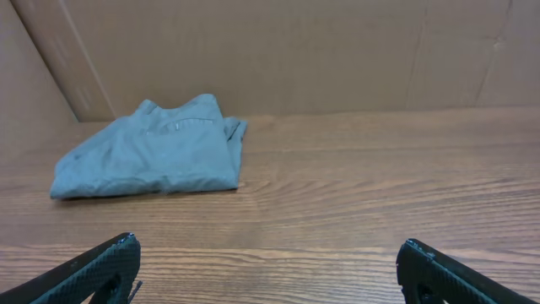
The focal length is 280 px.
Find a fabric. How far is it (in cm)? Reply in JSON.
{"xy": [167, 150], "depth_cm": 43.9}
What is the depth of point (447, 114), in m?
0.55
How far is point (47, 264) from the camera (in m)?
0.30
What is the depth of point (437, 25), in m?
0.49
